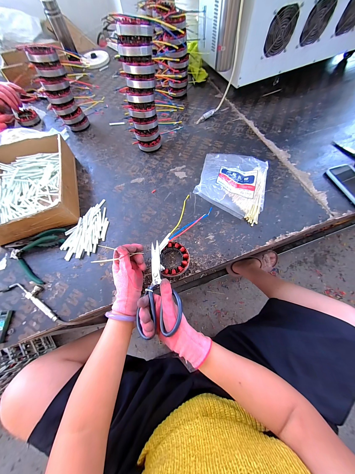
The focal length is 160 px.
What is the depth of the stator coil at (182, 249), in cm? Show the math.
Edges: (189, 196), (160, 266)
True span: about 20.2 cm
Apparent span = sqrt((189 - 160)^2 + (266 - 196)^2) = 76 px
Depth = focal length * true span / apparent span = 160 * 20.2 / 76 = 42.5 cm
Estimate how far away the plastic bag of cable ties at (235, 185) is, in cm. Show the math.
Edges: (201, 172), (264, 195)
True span: about 20.5 cm
Apparent span = sqrt((264 - 201)^2 + (195 - 172)^2) = 67 px
Depth = focal length * true span / apparent span = 160 * 20.5 / 67 = 49.0 cm
